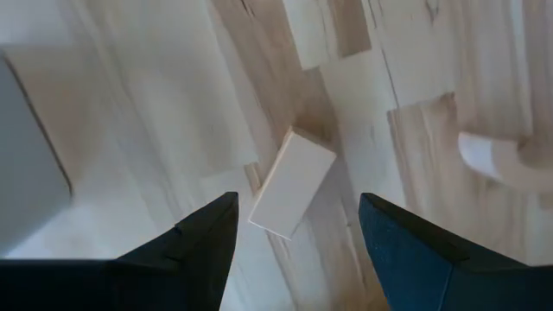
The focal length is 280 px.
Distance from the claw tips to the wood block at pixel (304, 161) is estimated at 0.05m.
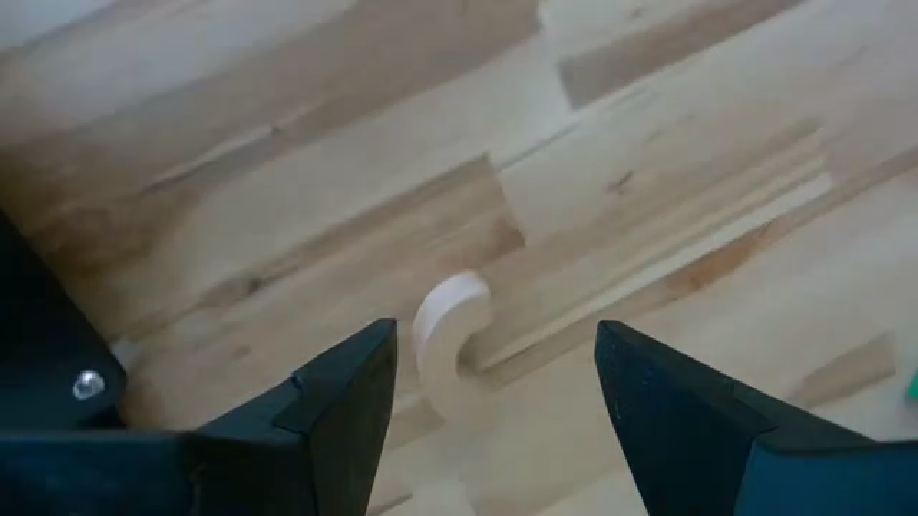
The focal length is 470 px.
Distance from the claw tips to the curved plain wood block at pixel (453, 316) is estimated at 0.07m.
